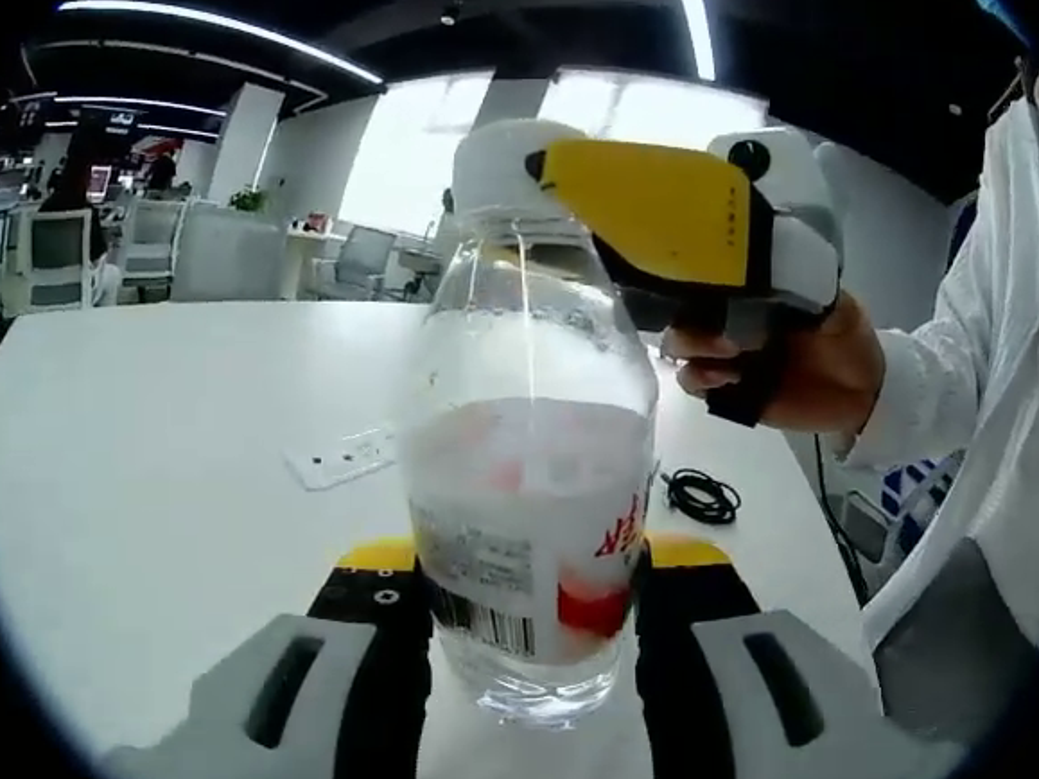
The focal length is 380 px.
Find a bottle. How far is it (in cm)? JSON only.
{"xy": [528, 411], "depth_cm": 6.7}
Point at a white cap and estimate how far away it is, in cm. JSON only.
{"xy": [492, 178], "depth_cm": 6.2}
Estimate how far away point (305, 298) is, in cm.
275.0
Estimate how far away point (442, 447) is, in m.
0.071
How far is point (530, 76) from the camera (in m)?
2.563
